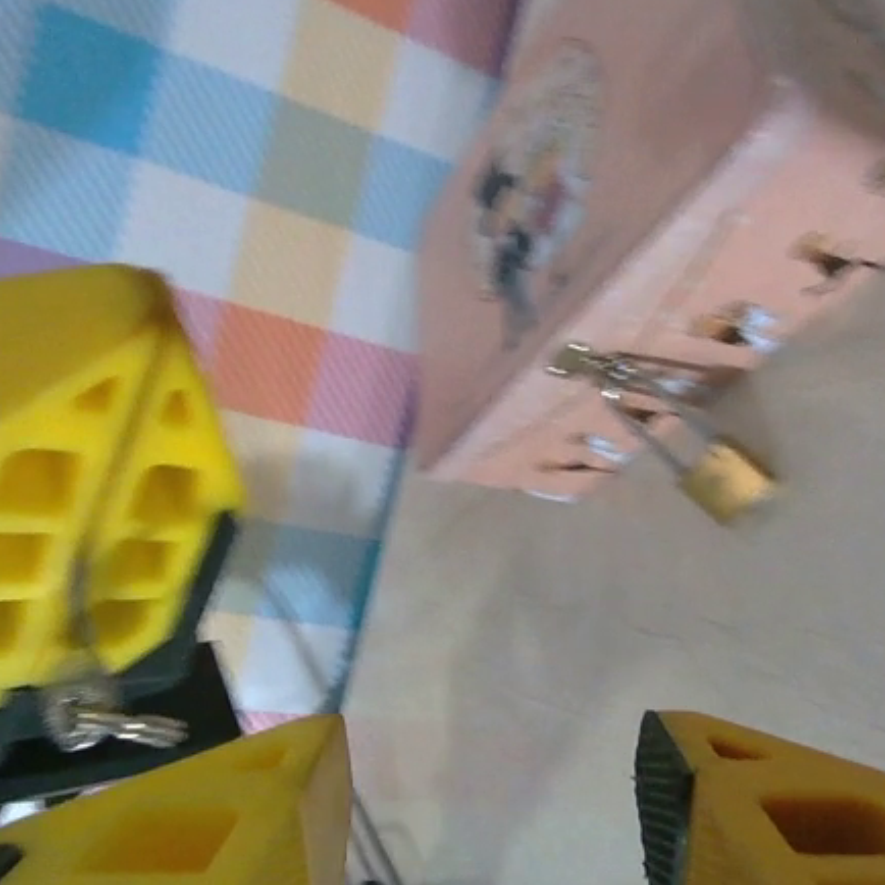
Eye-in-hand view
Is the gap between the gripper fingertips and the small brass padlock at most 50 cm, measured in a straight line? Yes or no? -> Yes.
Would moving the pink tin seen at (635, 188) left or right bring it to the horizontal centre of the image? -> Left.
Hey, if I want the gripper to keep clear of the pink tin seen at (635, 188), should it head down or up in the picture? -> Down.
Determine whether a 50 cm forward translation of the gripper moves the fingertips beyond the point level with the pink tin seen at (635, 188). Yes or no? -> Yes.
